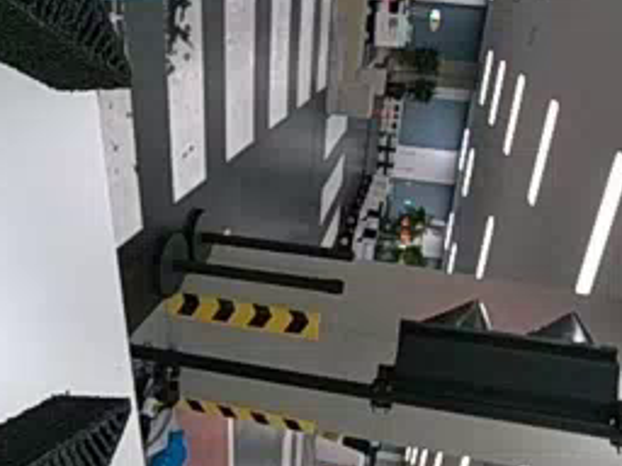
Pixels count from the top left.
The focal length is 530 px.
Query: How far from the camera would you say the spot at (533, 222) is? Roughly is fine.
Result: Around 6.17 metres.
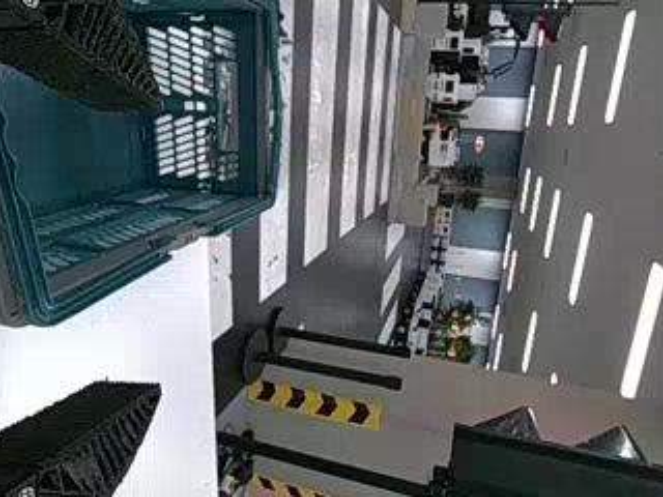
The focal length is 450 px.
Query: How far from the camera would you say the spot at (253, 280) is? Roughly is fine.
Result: Around 2.57 metres.
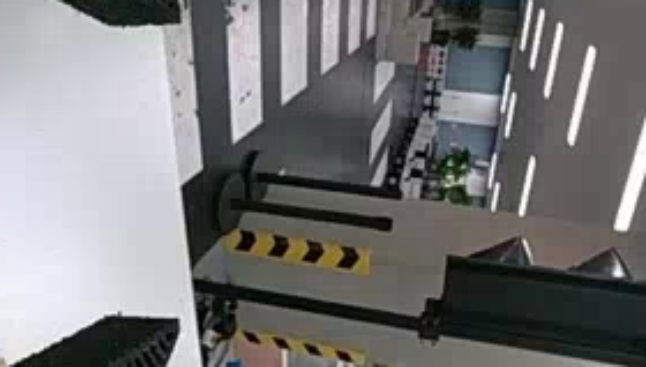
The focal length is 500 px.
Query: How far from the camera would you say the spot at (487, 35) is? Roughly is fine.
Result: Around 13.58 metres.
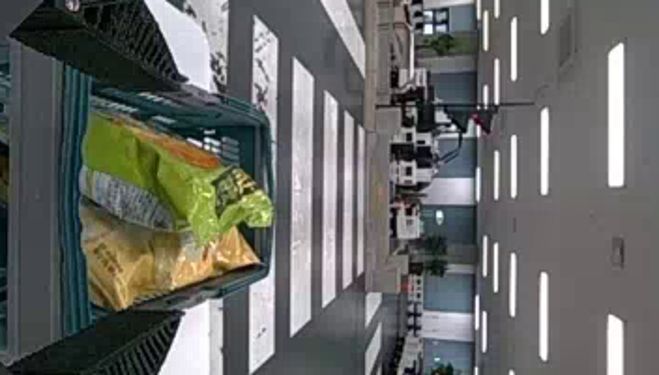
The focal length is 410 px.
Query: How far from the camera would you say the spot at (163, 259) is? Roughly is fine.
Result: Around 0.33 metres.
